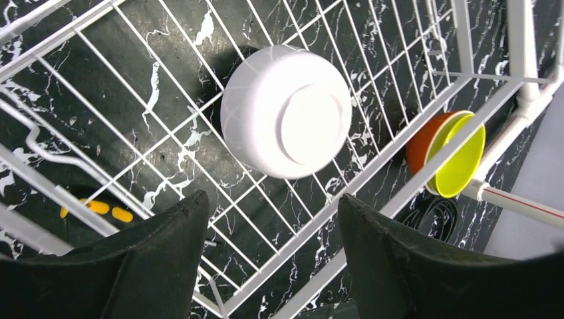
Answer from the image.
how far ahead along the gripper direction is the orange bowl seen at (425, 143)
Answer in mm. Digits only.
171
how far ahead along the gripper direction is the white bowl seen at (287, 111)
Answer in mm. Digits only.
71
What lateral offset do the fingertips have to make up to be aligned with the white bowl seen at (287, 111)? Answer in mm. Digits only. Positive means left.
-10
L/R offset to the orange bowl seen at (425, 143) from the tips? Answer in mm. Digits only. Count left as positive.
-193
